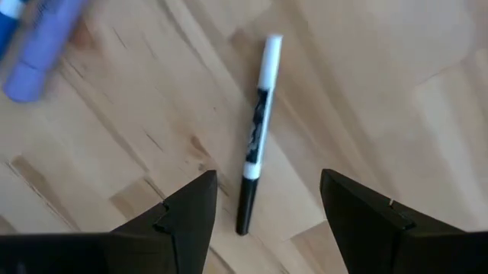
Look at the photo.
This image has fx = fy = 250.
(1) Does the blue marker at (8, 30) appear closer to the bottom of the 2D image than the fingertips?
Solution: No.
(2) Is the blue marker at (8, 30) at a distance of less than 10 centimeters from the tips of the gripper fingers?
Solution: No.
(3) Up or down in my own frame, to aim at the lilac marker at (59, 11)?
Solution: Up.
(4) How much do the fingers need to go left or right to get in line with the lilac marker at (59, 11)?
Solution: Left 11.7 centimeters.
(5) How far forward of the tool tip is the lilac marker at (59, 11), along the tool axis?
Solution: 5.8 centimeters.
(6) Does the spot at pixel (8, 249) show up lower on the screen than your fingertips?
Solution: Yes.
